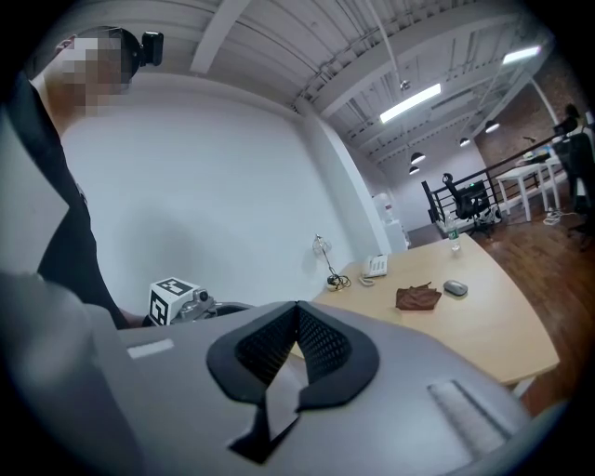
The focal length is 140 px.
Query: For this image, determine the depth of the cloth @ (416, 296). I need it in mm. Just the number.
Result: 440
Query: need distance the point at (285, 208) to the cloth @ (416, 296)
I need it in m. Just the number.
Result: 0.895
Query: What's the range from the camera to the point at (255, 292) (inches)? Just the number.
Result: 25.7
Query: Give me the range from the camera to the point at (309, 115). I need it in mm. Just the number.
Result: 1506
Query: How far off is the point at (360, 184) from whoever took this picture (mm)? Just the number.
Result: 1590
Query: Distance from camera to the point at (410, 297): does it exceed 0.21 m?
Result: Yep
